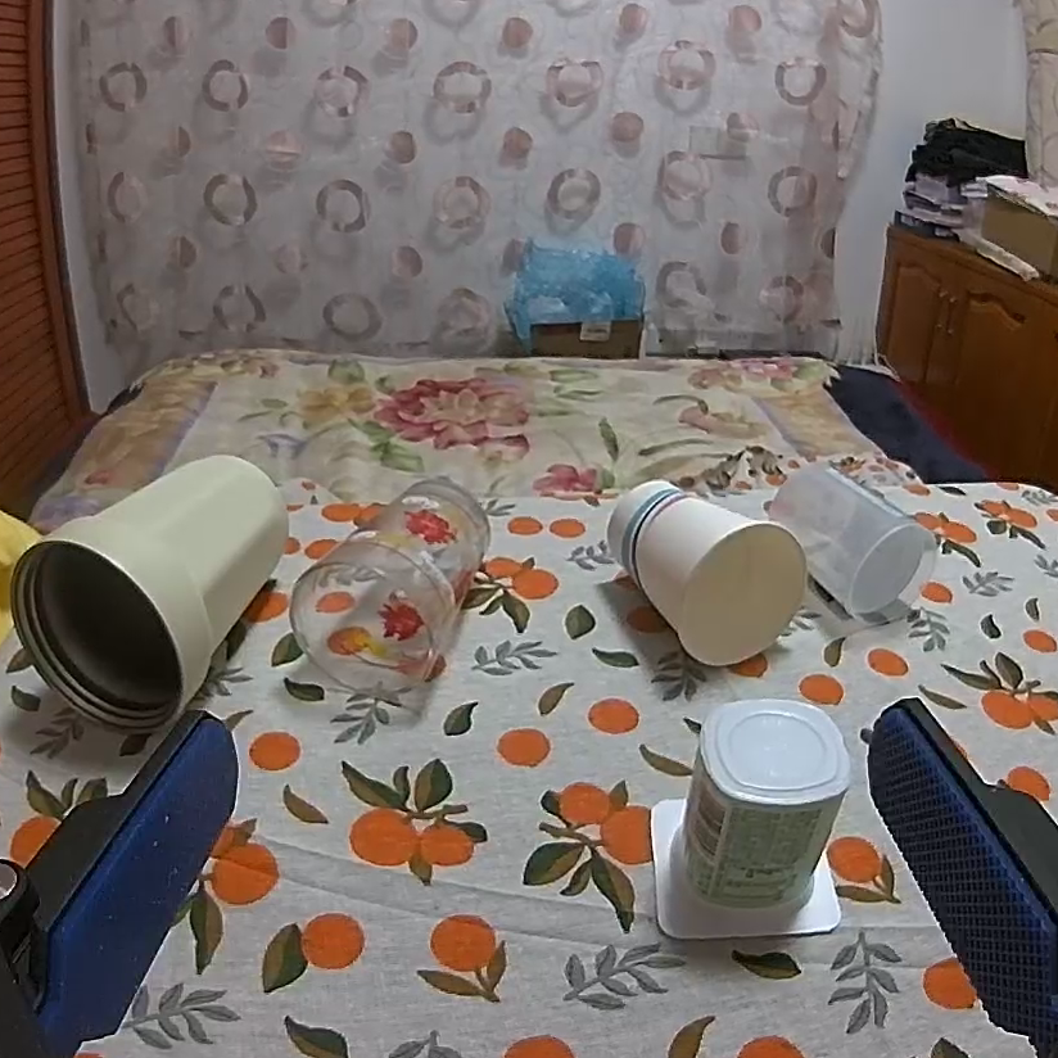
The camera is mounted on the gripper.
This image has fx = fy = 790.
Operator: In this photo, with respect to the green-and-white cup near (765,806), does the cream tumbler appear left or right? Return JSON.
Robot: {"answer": "left"}
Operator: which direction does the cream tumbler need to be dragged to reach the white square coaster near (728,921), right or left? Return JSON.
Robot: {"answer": "right"}
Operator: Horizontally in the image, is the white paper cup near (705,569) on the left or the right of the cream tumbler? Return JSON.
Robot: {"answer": "right"}
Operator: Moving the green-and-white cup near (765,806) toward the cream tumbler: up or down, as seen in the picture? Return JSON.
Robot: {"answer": "up"}
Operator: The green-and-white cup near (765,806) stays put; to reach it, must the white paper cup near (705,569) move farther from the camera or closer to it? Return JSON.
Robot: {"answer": "closer"}
